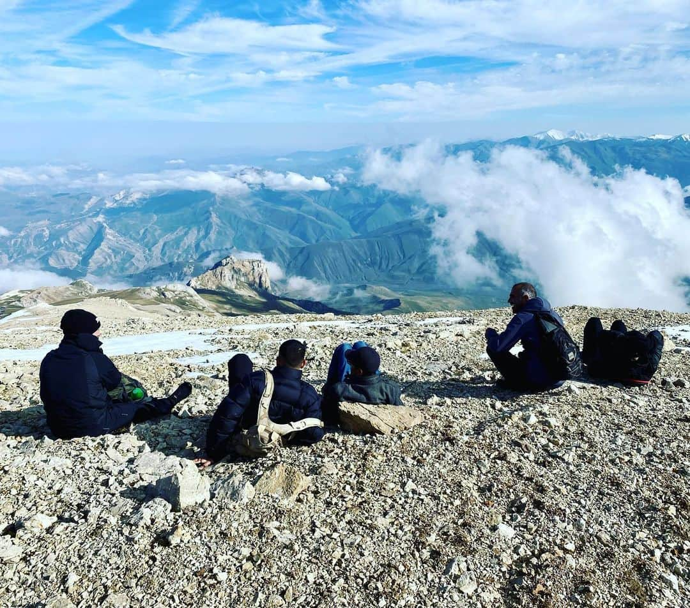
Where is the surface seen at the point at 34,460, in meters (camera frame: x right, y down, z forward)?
(-4.57, 2.31, 7.09)

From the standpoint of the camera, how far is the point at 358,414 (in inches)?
305

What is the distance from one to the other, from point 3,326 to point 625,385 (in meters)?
42.4

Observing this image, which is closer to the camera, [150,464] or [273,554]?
[273,554]

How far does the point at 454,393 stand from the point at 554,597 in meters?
5.94

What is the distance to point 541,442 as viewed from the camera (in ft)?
24.1

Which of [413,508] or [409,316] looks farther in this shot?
[409,316]

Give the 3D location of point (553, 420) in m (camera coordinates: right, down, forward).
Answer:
(3.46, 1.94, 8.01)

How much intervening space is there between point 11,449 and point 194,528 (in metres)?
4.20

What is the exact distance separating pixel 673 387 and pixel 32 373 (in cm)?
1537

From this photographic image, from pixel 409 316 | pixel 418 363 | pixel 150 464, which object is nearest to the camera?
pixel 150 464

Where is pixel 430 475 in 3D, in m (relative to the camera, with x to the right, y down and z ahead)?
(1.15, 2.30, 6.48)

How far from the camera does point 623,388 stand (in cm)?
1001

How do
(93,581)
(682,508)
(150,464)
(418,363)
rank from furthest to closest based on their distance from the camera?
1. (418,363)
2. (150,464)
3. (682,508)
4. (93,581)

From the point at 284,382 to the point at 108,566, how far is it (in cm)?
325

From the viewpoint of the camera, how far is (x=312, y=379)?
481 inches

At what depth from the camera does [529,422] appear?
801 cm

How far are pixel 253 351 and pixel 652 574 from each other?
12963mm

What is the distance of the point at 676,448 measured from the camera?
7.09 meters

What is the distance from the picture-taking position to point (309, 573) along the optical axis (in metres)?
4.71

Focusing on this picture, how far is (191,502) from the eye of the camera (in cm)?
580

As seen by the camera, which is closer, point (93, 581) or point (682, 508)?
point (93, 581)

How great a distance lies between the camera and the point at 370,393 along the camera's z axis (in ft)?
27.0
